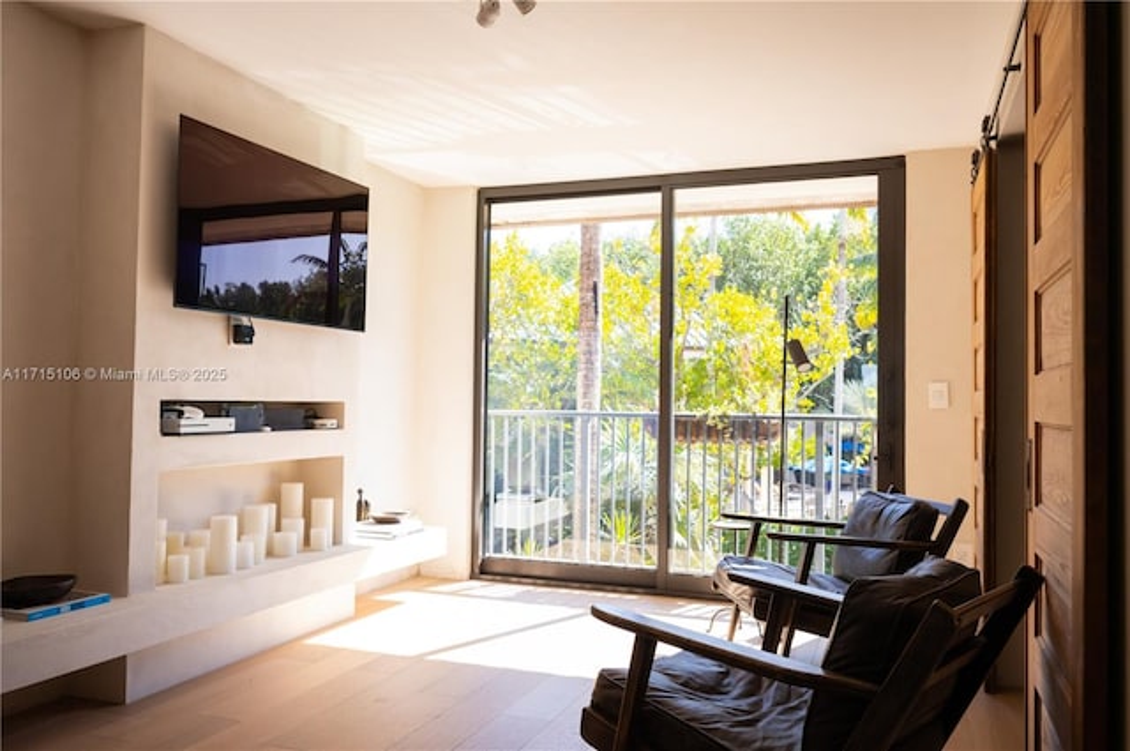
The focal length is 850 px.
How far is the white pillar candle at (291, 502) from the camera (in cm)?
391.2
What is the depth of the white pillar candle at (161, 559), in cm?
320.0
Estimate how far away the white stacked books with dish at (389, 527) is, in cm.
444.9
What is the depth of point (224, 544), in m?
3.375
